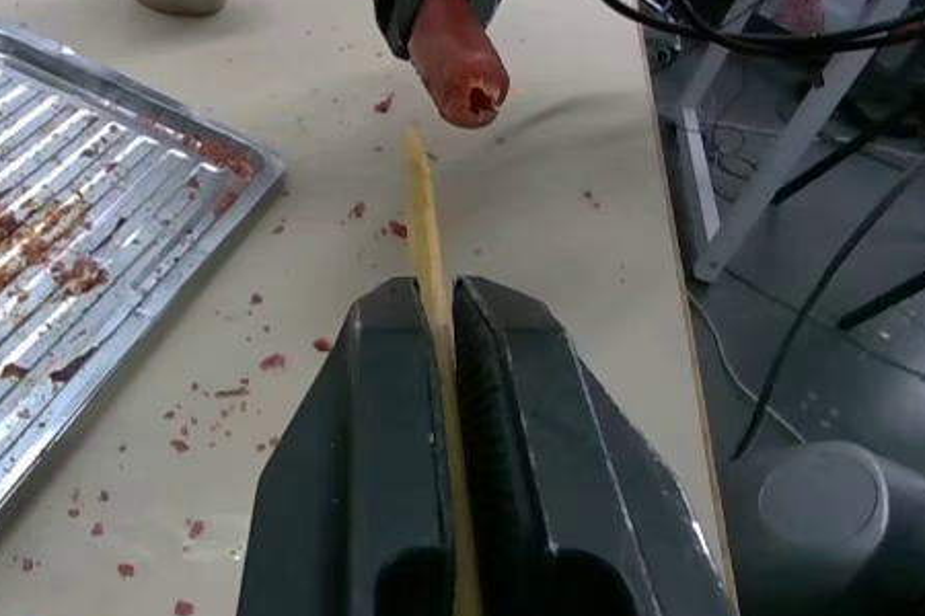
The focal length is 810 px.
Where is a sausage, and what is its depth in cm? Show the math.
Location: (455, 58)
Opposite edges: (417, 69), (483, 32)
Size in the image = √((483 - 417)² + (69 - 32)²) = 76 px
Actual size ≈ 1.6 cm
Distance from the camera = focal length · actual size / size in the image = 810 · 1.6 / 76 = 17.1 cm
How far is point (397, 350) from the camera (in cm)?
7.7
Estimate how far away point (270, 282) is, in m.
0.256
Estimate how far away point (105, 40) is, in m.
0.358
